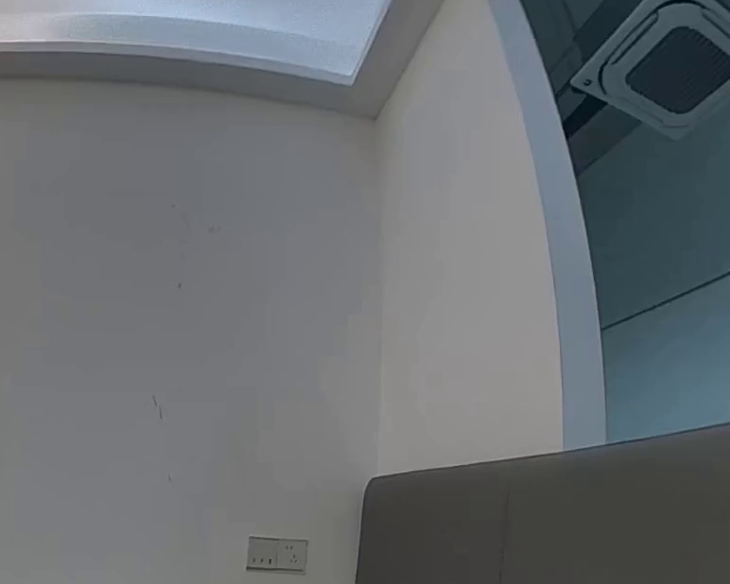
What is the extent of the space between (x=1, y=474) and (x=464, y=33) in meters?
1.821

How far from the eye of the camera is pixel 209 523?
1.357m

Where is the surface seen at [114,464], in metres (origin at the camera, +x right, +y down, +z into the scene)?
(-0.687, 0.475, 1.319)

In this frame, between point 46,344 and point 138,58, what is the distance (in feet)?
3.590

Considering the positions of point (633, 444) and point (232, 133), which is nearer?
point (633, 444)

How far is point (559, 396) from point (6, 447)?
1400 mm

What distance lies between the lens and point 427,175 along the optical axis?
161.4 centimetres

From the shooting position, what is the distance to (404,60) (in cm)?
184.7

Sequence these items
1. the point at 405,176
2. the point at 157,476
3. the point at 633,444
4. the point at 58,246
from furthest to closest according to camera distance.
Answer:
the point at 405,176 > the point at 58,246 > the point at 157,476 > the point at 633,444

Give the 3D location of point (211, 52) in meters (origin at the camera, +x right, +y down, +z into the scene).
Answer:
(-0.501, -0.902, 1.830)

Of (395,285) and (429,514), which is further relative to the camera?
(395,285)

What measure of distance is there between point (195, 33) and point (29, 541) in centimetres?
190.2

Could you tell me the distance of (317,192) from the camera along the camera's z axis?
1904 mm

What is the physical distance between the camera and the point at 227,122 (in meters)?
1.899

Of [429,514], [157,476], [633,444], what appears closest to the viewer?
[633,444]

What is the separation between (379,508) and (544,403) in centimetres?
62.3

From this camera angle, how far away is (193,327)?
1555 mm

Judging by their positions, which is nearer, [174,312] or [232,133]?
[174,312]

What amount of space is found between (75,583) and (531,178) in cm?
152.5

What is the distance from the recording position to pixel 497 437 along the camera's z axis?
3.509ft

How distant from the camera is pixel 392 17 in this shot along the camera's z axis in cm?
168.0

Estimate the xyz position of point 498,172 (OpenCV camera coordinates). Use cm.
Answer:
(31.8, -27.9, 124.0)

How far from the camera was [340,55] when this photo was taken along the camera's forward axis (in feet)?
6.850
